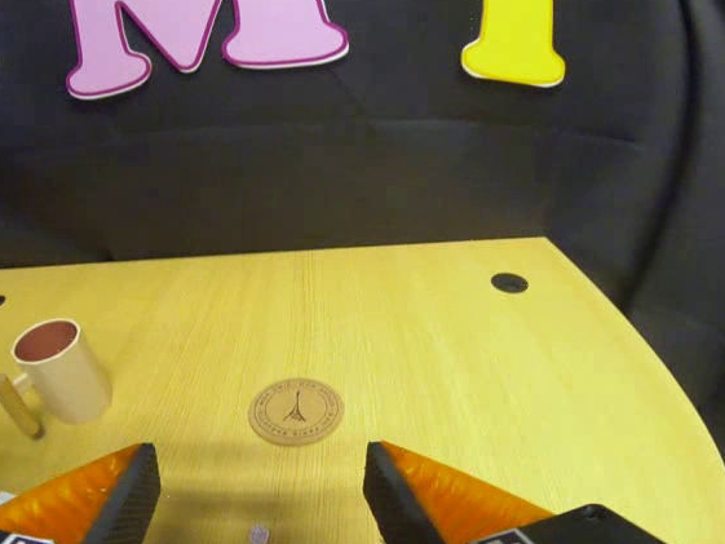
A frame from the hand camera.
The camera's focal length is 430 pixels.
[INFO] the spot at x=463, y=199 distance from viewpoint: 62.7 cm
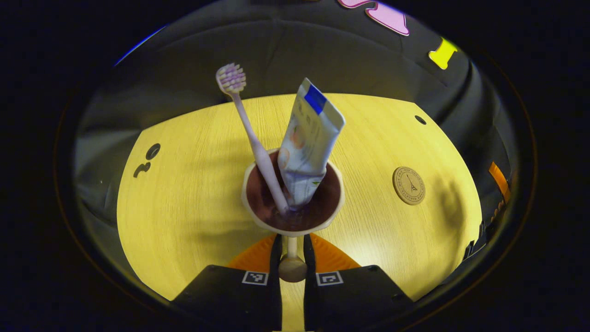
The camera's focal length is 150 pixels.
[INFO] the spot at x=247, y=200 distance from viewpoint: 9.7 cm
